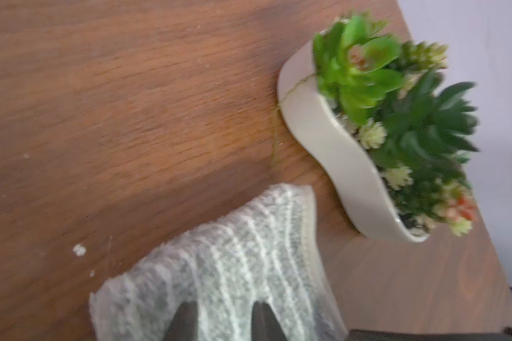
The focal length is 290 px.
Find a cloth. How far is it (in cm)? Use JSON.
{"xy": [245, 258], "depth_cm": 14.6}
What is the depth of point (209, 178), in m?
0.173
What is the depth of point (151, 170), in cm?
15.4
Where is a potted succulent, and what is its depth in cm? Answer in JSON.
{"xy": [385, 128], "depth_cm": 17.7}
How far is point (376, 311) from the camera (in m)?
0.227
